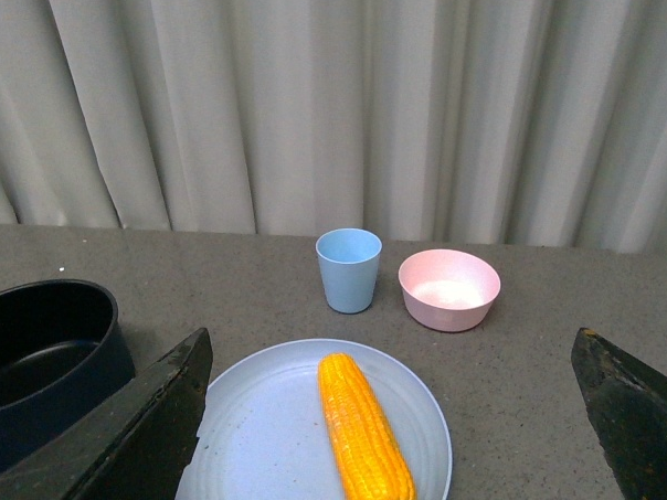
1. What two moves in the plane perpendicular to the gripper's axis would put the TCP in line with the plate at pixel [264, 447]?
Left 3.2 in and down 10.9 in.
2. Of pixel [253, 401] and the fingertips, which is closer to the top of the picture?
The fingertips.
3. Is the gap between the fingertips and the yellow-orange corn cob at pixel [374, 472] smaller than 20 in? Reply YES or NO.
YES.
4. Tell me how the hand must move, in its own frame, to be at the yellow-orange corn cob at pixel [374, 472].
Right 0.4 in, down 9.0 in and forward 4.3 in.
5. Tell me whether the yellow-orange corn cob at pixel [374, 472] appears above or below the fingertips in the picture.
Below.
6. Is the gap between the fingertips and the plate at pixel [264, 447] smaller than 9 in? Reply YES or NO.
NO.
